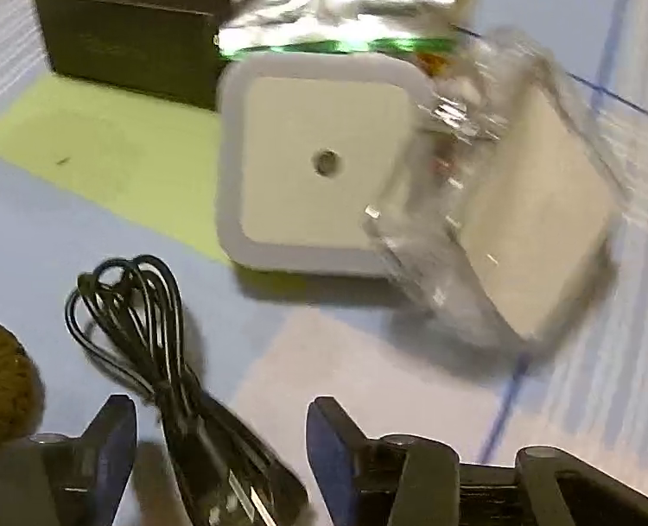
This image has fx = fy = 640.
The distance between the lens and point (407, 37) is 21 centimetres.
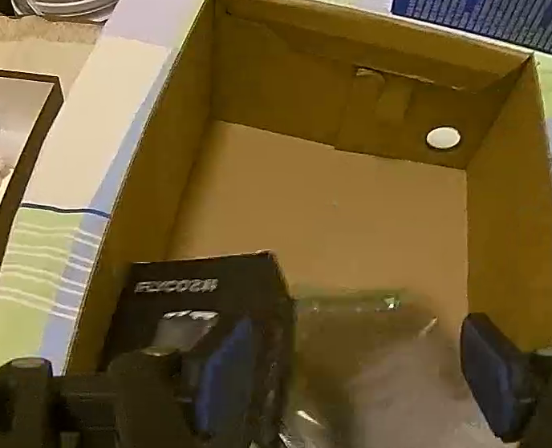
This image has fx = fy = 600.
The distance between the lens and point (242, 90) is 42 centimetres.
